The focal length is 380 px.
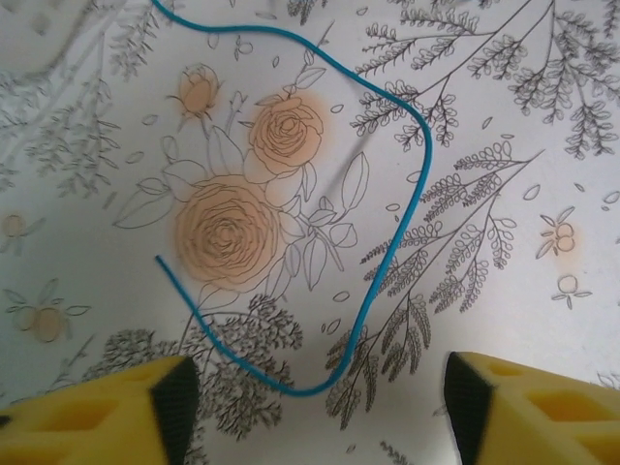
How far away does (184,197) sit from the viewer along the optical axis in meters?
0.139

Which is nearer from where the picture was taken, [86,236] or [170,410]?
[170,410]

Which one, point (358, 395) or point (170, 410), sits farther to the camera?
point (358, 395)

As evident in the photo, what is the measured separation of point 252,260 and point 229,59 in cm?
7.6

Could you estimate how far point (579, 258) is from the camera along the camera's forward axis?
0.117m

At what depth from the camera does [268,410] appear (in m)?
0.126

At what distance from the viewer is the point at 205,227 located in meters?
0.136

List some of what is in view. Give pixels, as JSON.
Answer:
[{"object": "loose blue cable", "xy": [376, 283]}]

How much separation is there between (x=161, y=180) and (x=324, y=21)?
84 millimetres

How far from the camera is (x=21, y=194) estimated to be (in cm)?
14.9

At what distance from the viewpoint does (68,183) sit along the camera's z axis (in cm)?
14.6

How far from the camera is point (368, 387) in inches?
4.82

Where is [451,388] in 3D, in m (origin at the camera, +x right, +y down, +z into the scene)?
(0.034, 0.038, 0.091)

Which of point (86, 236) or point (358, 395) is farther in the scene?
point (86, 236)

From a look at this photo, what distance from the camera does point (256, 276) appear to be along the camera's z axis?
0.132m

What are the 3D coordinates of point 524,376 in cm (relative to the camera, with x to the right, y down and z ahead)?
(4.3, 2.9, 7.6)

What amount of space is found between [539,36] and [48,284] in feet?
0.649

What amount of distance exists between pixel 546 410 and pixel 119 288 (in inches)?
5.32
